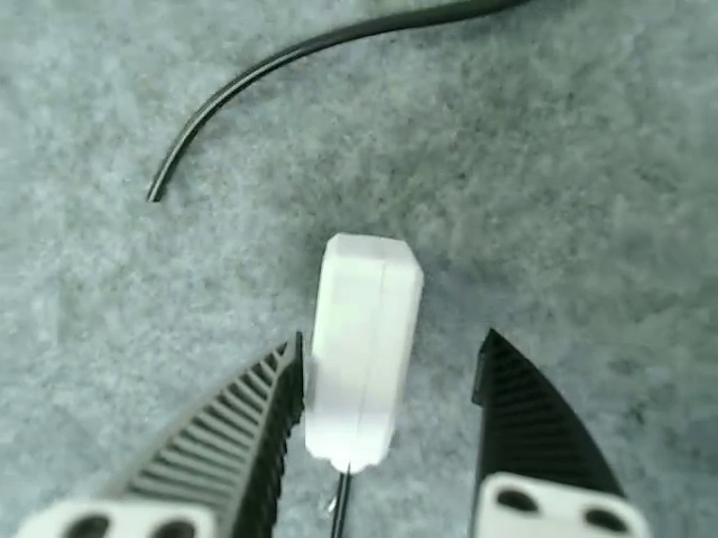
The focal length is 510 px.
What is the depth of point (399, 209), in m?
0.131
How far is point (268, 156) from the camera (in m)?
0.133
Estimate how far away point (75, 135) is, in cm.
14.0
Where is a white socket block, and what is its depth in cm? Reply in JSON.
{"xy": [373, 277], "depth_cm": 11.1}
